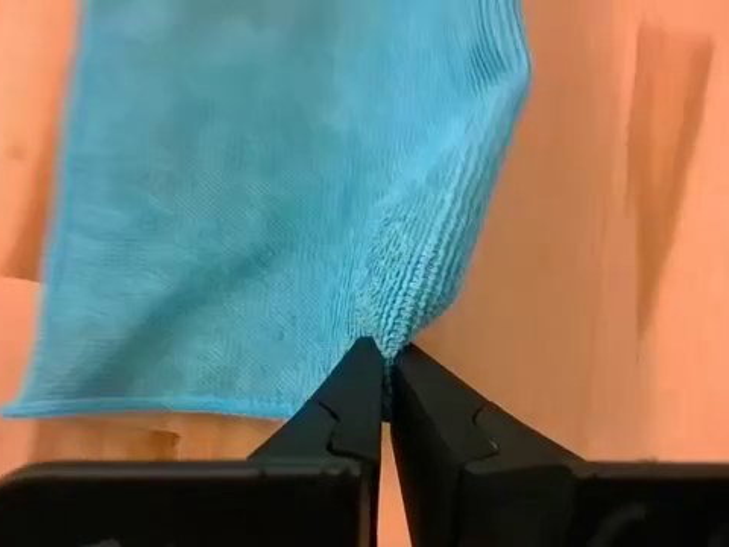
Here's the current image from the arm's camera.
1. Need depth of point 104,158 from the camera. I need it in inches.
Close to 6.2 in.
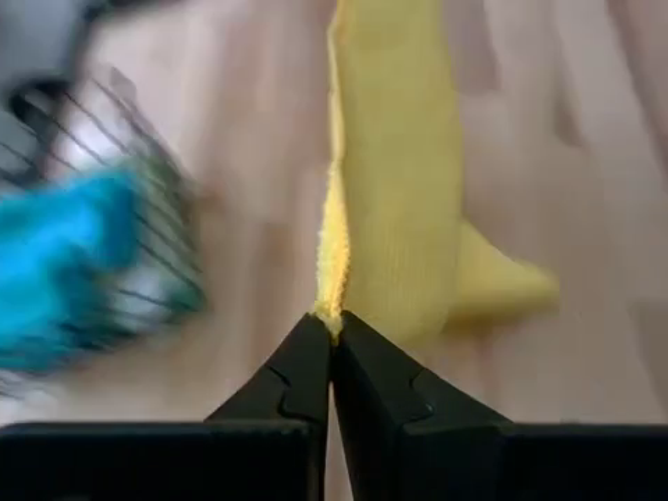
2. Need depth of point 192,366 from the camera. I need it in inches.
Close to 14.6 in.
